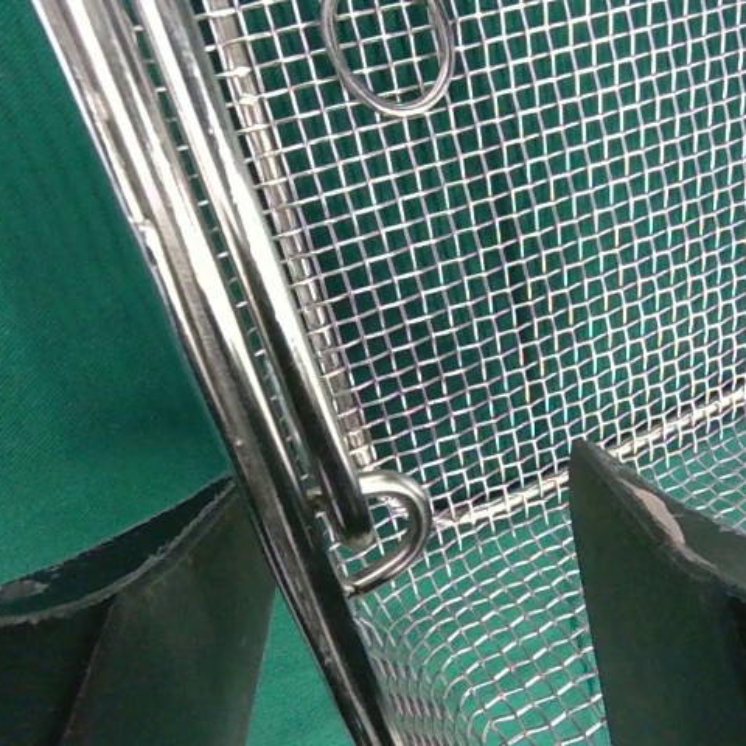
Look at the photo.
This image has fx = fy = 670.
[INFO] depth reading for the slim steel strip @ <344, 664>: 10 cm
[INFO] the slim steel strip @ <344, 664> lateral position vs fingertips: left by 1 cm
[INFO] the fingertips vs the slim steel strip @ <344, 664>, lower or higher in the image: higher
